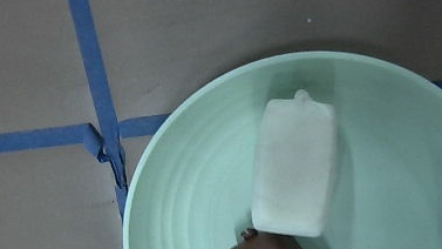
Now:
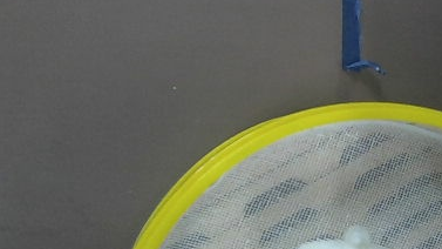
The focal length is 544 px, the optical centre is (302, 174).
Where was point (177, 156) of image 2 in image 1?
out of view
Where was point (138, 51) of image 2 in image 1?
out of view
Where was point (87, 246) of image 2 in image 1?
out of view
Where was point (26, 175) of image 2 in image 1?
out of view
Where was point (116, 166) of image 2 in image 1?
out of view
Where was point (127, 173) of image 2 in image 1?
out of view
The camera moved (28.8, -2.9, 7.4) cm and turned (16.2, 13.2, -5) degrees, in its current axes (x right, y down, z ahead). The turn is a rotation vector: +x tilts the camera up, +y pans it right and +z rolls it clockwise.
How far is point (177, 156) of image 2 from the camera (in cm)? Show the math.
In image 1: out of view, so can't triangulate
Estimated depth ≈ 26.0 cm
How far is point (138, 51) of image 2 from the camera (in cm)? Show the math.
In image 1: out of view, so can't triangulate
Estimated depth ≈ 25.7 cm
